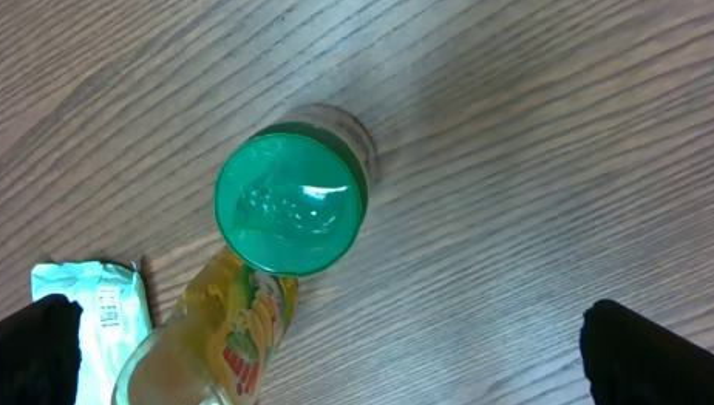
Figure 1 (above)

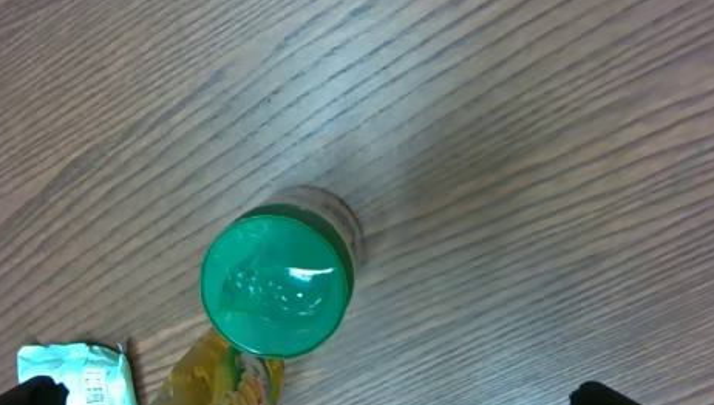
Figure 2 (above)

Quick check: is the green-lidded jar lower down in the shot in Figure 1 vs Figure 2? No
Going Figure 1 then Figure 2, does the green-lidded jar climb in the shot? No
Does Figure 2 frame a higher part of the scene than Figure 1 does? Yes
